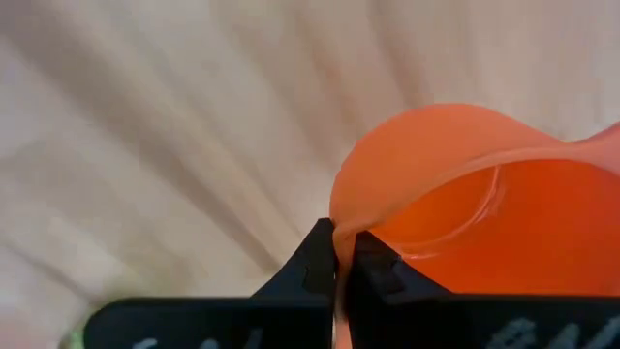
**Is the spot at 343,162 less than 10 cm away from where the picture was taken? Write 1 for yes and 0 for no.**
0

**Which is further into the scene, the spot at 212,200 or the spot at 108,282?**
The spot at 108,282.

**the depth at the spot at 110,250?**
Roughly 20.8 cm.

